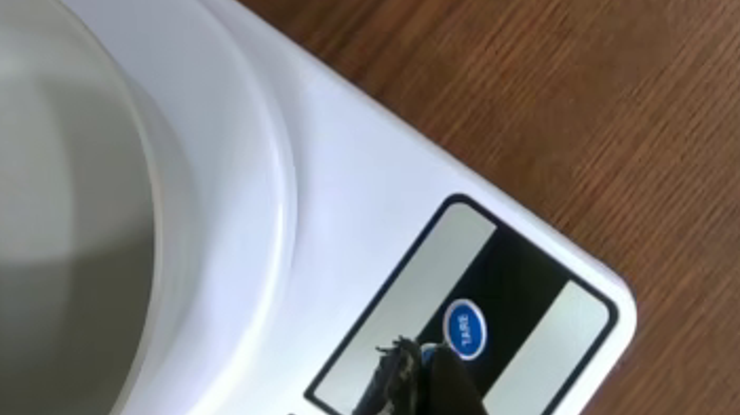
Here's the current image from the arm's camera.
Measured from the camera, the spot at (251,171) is 17.7cm away.
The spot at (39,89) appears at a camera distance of 18.2cm.
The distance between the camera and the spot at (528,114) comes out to 20.0cm.
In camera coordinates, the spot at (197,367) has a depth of 17.9cm.
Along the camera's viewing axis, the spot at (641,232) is 19.3cm out.
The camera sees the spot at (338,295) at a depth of 18.7cm.
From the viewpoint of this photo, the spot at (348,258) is 18.6cm away.
